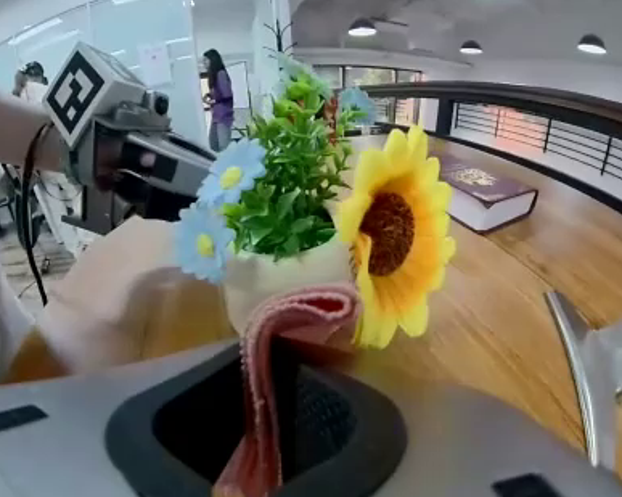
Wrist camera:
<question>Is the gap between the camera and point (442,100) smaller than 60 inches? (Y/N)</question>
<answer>Y.</answer>
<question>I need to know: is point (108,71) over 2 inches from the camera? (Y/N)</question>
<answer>Y.</answer>
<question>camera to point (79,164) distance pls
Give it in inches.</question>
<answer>5.2 inches.</answer>
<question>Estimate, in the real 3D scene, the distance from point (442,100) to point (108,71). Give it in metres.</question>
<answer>1.145 metres.</answer>
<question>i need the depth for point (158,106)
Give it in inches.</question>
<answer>7.0 inches.</answer>
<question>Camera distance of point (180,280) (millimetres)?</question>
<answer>238 millimetres.</answer>
